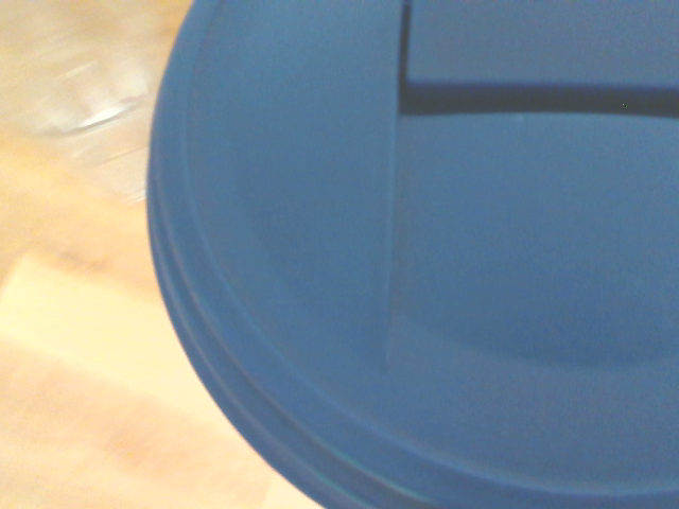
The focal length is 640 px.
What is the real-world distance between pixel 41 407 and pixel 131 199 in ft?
0.445

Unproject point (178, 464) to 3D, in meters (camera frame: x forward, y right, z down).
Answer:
(0.382, -0.096, 0.128)

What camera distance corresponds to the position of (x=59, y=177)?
1.353 ft

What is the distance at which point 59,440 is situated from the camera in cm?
37.8

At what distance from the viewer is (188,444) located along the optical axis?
38.5 centimetres

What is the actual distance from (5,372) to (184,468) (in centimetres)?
11.9

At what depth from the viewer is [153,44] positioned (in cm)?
43.7

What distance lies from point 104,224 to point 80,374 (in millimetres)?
94

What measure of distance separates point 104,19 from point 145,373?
23.7 cm

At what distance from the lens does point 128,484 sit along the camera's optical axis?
1.240 feet

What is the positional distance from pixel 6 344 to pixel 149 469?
11.2cm

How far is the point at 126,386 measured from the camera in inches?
15.29

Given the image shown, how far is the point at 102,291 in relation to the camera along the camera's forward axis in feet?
1.310

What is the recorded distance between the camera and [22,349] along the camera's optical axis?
1.265 ft

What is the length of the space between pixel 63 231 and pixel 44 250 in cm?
1.6

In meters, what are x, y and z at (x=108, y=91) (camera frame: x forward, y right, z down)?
(0.427, -0.153, -0.104)

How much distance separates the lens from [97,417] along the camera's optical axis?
383 mm

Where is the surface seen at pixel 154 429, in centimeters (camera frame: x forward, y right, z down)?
(38.5, -11.1, 10.8)
